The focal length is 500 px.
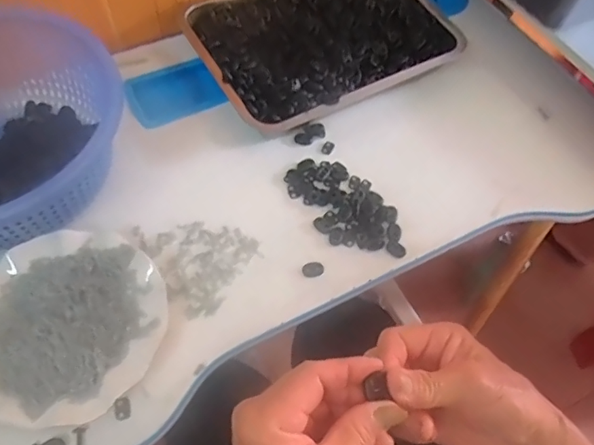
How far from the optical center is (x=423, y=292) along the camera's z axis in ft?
3.806

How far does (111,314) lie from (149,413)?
0.096 meters

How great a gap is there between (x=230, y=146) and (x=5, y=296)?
0.923 feet

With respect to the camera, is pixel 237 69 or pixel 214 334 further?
pixel 237 69

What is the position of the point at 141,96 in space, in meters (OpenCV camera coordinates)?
(-0.193, -0.156, 0.632)

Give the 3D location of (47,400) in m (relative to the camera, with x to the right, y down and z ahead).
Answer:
(-0.210, 0.151, 0.422)

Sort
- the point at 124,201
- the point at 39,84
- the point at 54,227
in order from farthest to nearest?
the point at 39,84 → the point at 124,201 → the point at 54,227

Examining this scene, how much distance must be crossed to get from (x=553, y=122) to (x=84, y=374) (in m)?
0.598

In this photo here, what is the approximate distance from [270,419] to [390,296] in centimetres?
92.1

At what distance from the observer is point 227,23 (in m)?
0.641

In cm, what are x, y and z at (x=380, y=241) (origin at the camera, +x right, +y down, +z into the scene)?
(9.0, 2.1, 53.6)

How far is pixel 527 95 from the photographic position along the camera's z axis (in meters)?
0.651

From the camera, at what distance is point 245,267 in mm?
516

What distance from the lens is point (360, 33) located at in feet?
2.109

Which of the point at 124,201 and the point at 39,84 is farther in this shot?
the point at 39,84

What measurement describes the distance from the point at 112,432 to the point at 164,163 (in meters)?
0.294

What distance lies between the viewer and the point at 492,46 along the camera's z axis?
704 mm

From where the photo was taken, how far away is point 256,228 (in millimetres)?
540

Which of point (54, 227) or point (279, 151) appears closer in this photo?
point (54, 227)

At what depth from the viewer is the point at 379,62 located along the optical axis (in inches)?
25.28

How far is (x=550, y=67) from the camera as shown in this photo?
69.3 centimetres

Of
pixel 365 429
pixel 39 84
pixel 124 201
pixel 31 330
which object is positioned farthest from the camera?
pixel 39 84

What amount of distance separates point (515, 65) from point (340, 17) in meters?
0.253
